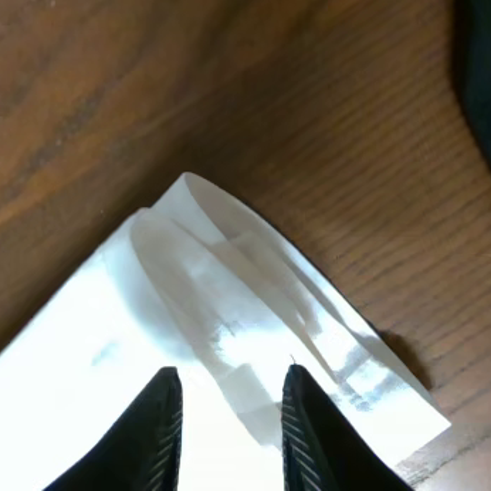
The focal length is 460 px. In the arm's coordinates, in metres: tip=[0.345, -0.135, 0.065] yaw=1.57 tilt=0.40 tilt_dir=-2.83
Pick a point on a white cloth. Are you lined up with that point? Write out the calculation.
White cloth: pixel (197, 297)
Going straight down, the gripper lands at: (258, 324)
Error right in the image ≈ -0.021 m
Error up in the image ≈ 0.009 m
Image right, in the arm's axes = (cos(yaw), sin(yaw)) = (cos(1.57), sin(1.57)) = (0.001, 1.000)
Image up, in the arm's axes = (-sin(yaw), cos(yaw)) = (-1.000, 0.001)
Move = error right × image right + error up × image up = -0.021 × (0.001, 1.000) + 0.009 × (-1.000, 0.001) = (-0.009, -0.021) m
Target = tip + move = (0.345, -0.135) + (-0.009, -0.021) = (0.336, -0.156) m
Length of the move = √((-0.009)² + (-0.021)²) = 0.023 m
Lined up (within 0.02 m)? 0.023 ≥ 0.02, so no
